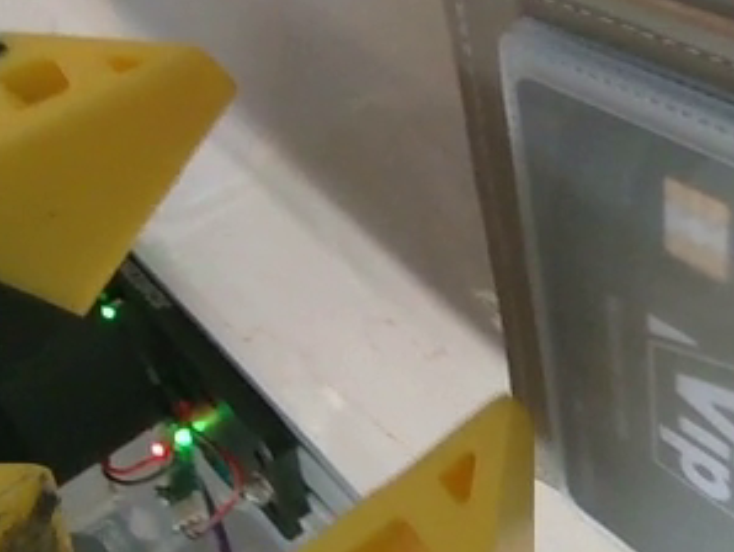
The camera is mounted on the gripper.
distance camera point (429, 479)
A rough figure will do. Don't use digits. thirteen centimetres
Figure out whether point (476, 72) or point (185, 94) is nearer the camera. point (476, 72)
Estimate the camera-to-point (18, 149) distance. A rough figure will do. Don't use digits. seventeen centimetres
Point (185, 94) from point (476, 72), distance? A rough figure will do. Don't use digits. seven centimetres
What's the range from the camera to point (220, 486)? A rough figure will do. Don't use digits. forty-three centimetres
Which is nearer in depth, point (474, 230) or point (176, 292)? point (474, 230)
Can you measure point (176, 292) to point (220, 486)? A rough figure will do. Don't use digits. ten centimetres
